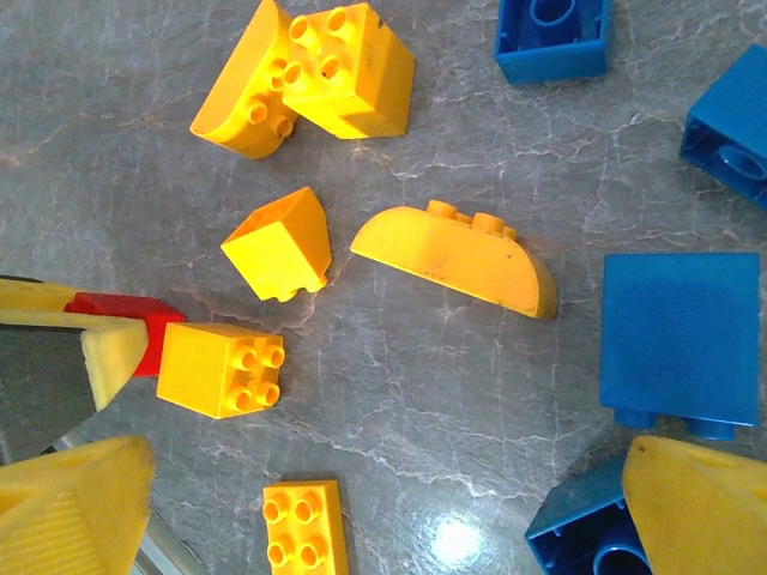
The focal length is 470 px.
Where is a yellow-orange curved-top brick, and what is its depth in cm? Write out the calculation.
Location: (458, 254)
Endpoints: (450, 287), (478, 212)
Apparent size = √((478 - 450)² + (287 - 212)²) = 80 px
Actual size ≈ 2.4 cm
Depth = focal length × actual size / apparent size = 470 × 2.4 / 80 = 14.1 cm
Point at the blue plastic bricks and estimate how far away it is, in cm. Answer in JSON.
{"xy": [680, 339], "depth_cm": 10.8}
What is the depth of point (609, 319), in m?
0.12
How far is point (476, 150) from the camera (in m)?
0.17
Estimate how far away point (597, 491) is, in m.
0.12
